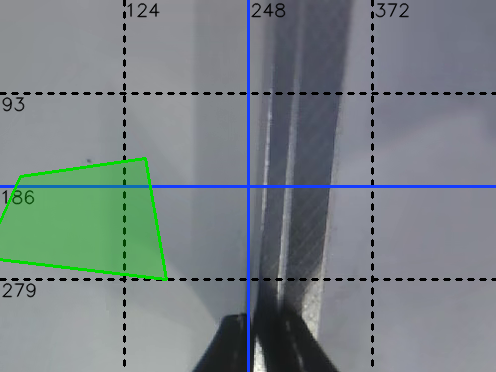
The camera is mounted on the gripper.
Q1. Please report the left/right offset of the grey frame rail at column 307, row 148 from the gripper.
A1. 10 millimeters right

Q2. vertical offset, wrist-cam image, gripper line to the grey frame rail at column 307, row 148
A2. 49 millimeters up

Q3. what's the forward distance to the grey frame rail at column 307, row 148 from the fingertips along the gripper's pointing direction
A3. around 21 millimeters

